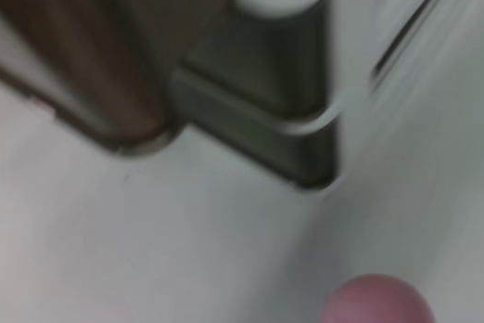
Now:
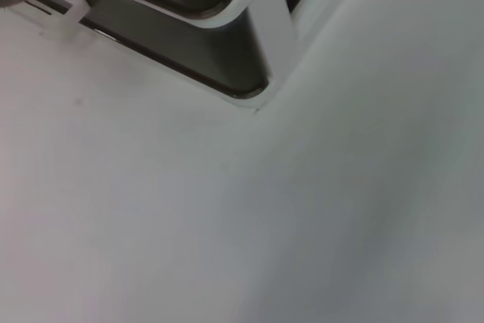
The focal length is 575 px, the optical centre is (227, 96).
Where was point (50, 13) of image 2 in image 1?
hidden
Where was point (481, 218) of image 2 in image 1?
out of view
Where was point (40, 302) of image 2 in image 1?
out of view
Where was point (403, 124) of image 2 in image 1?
out of view
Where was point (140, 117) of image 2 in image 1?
[196, 197]
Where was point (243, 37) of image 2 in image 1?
[331, 136]
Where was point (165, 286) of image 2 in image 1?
out of view
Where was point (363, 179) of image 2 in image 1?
[446, 289]
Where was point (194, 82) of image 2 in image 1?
[257, 163]
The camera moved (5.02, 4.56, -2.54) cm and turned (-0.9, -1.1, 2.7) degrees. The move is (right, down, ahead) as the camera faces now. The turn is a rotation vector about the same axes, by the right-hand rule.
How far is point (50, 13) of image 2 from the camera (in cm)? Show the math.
Same point in image 1: hidden, so can't triangulate
Depth by eye: about 46.0 cm
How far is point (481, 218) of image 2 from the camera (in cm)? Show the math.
Same point in image 1: out of view, so can't triangulate
Depth by eye: about 31.5 cm
